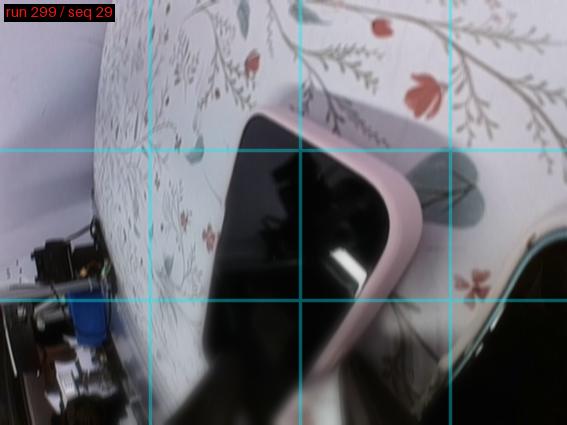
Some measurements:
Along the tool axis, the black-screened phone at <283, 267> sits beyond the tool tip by 14 mm.
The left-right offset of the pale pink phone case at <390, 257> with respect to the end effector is 21 mm right.
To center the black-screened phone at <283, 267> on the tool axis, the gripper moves 2 mm left and 32 mm up.
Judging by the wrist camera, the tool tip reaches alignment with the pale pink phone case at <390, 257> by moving up.
